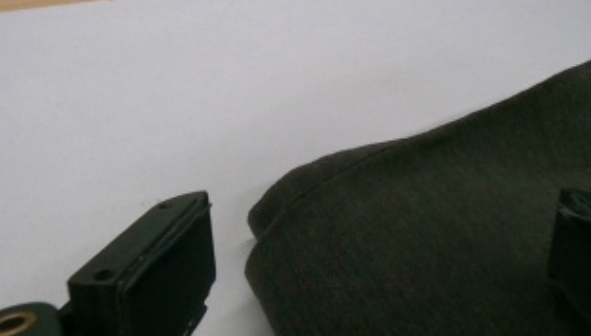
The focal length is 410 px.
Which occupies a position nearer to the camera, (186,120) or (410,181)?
(410,181)

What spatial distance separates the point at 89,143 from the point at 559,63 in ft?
1.00

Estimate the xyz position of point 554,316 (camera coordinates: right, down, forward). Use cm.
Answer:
(5.6, 3.2, 8.2)

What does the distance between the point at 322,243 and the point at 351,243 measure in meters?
0.01

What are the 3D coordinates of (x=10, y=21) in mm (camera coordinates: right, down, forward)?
(-163, -84, 256)

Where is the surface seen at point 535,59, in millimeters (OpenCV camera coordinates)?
(173, -78, 282)

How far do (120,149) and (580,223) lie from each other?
0.593 feet

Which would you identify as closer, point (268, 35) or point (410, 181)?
point (410, 181)

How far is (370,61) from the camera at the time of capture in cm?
26.1

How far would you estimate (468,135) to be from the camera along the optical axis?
12.9 centimetres

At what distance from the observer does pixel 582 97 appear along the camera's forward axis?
14.3 cm

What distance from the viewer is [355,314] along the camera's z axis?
9.4 cm

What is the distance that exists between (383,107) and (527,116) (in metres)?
0.10

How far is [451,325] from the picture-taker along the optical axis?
0.276 feet

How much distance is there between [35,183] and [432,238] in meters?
0.16

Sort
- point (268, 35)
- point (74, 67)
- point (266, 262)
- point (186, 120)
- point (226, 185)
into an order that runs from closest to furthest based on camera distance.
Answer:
point (266, 262) → point (226, 185) → point (186, 120) → point (74, 67) → point (268, 35)

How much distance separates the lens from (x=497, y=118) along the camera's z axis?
0.13 metres

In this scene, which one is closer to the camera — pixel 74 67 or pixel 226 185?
pixel 226 185

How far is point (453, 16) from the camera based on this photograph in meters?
0.32

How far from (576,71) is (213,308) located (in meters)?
0.16

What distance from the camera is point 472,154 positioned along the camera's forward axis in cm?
12.7

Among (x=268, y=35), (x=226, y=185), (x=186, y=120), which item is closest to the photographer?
(x=226, y=185)

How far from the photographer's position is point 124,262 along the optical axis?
68 mm
